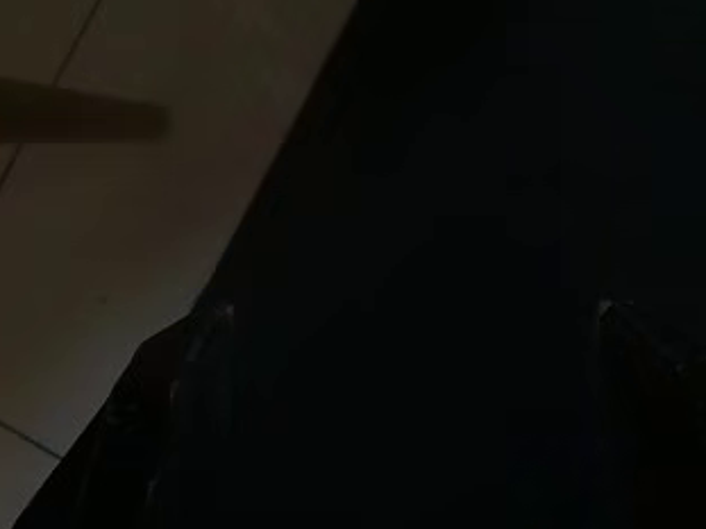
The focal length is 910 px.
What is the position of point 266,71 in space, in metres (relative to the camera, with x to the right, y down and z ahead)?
(-0.068, -0.151, 0.713)

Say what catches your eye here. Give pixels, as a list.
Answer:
- dark mat [611, 275]

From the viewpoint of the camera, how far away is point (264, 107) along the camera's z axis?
0.711m

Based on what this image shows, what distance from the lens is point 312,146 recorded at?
0.698 m

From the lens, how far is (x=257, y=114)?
711 millimetres

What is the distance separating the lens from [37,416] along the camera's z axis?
2.388 ft

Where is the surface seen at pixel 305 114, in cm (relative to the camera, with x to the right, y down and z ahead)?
(-3.7, -11.6, 70.1)

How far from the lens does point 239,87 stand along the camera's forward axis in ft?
2.348

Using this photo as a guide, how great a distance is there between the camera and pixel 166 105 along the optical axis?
0.724 m

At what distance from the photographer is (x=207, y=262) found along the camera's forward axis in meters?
0.710

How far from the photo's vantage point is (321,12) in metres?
0.711
